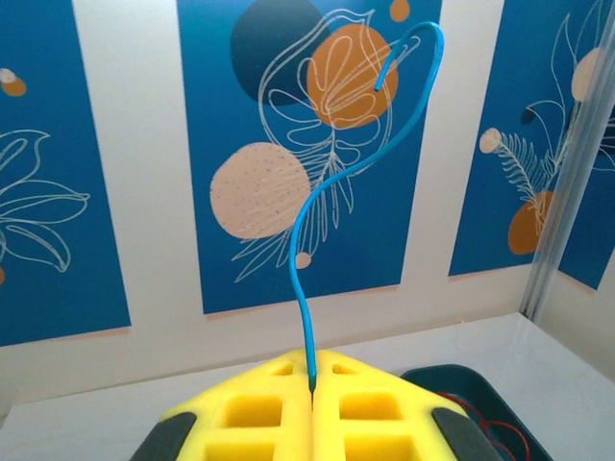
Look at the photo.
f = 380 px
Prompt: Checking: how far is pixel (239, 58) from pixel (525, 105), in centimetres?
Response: 56

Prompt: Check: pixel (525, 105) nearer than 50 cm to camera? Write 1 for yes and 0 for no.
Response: 0

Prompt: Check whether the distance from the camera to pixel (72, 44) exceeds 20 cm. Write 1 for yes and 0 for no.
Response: 1

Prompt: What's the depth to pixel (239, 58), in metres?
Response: 0.55

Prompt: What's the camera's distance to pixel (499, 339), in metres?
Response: 0.86

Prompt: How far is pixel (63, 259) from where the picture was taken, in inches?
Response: 23

